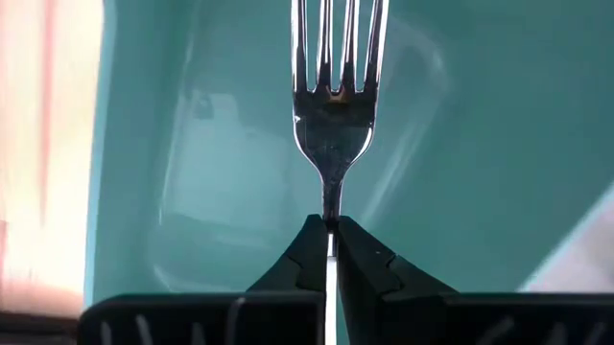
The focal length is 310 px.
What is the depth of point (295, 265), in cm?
6.9
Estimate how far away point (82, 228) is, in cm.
15.8
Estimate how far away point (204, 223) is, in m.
0.166
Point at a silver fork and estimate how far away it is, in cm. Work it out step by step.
Position in the image: (333, 111)
Endpoints: (294, 111), (375, 111)
Size in pixels = 375 - 294 = 81 px
Actual size ≈ 2.4 cm
Distance from the camera = focal length · actual size / size in pixels = 310 · 2.4 / 81 = 9.2 cm
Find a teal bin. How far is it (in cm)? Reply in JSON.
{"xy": [484, 94], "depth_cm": 12.9}
